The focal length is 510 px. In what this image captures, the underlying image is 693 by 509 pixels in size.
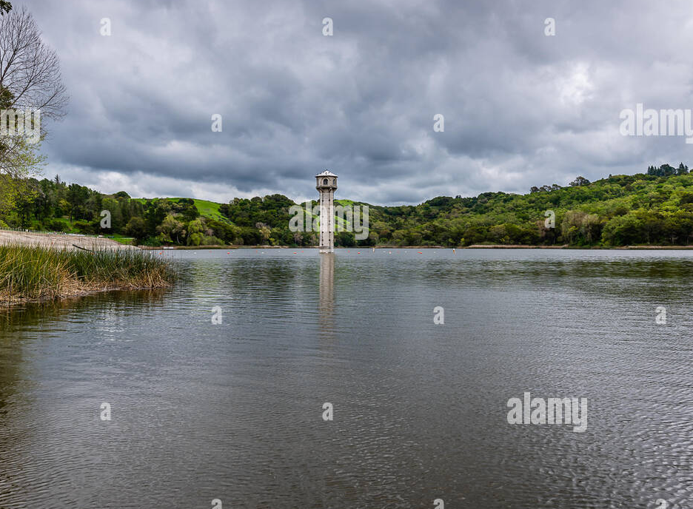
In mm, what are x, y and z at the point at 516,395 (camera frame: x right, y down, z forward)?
(3530, 2942, 10822)

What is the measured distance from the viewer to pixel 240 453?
752cm

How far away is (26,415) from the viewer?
9.15 m

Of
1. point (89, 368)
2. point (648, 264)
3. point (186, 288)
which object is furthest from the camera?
point (648, 264)

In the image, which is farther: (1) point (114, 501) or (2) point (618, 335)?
(2) point (618, 335)

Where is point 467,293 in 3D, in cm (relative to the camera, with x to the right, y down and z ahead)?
(770, 248, 3308)

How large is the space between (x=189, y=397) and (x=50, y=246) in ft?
117

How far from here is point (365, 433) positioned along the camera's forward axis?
8.45m

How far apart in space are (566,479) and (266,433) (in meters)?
4.48

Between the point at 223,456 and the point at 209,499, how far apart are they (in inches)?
52.1

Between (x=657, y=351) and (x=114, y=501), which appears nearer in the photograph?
(x=114, y=501)

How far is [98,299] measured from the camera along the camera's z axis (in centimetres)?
2845

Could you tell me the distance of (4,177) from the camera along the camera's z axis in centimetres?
3794

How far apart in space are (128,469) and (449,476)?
4331 millimetres

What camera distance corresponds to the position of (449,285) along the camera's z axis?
39464 millimetres

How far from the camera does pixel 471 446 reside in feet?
26.1

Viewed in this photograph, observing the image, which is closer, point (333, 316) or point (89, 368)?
point (89, 368)

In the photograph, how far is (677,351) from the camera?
15.3 meters

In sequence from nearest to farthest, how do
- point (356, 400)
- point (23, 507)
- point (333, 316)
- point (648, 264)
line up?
1. point (23, 507)
2. point (356, 400)
3. point (333, 316)
4. point (648, 264)

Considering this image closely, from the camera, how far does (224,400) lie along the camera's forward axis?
401 inches

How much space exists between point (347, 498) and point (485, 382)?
651 cm

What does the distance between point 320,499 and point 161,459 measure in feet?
8.65

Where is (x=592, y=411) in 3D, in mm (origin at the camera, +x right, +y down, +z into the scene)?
(4622, 2962, 9821)
